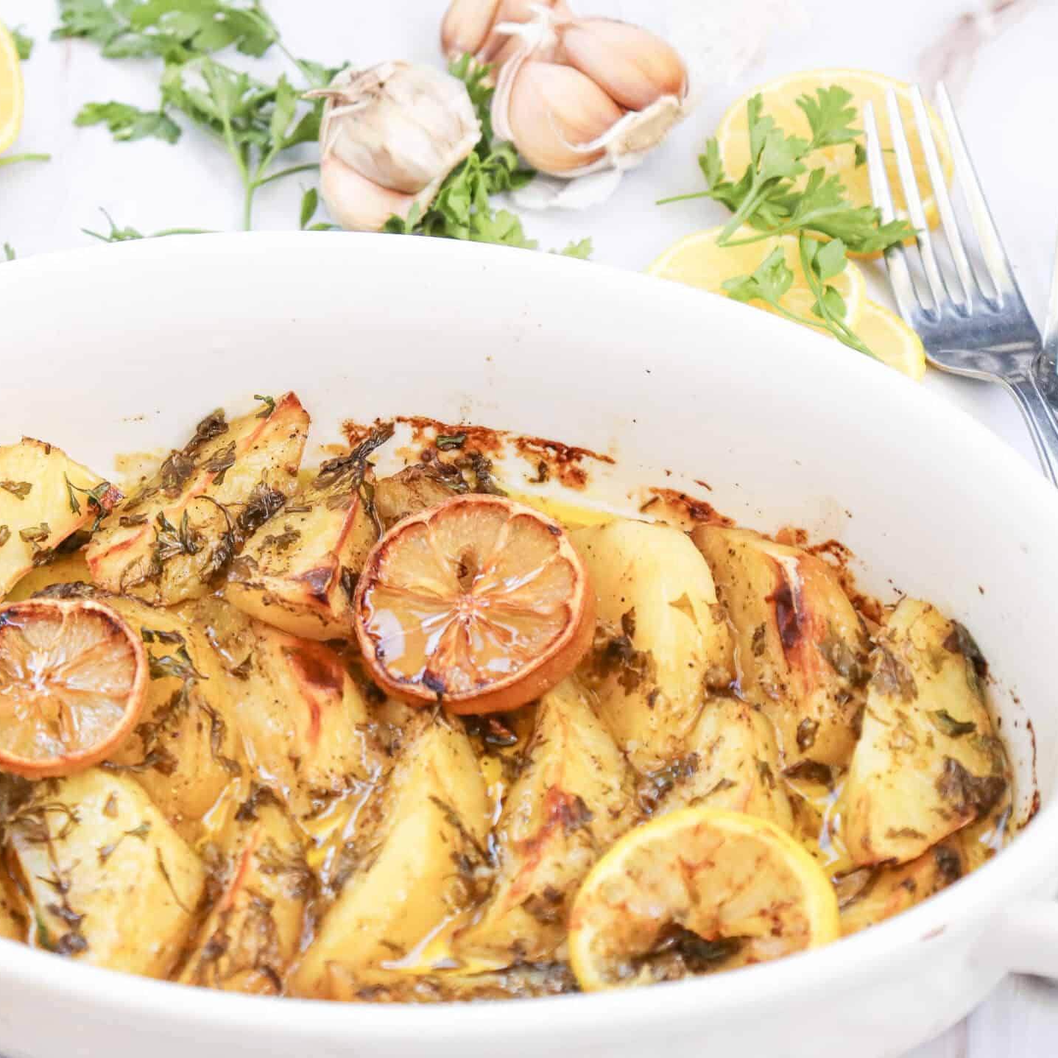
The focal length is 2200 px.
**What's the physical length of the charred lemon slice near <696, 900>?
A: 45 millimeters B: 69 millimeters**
A

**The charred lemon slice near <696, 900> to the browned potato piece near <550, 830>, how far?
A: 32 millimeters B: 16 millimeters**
A

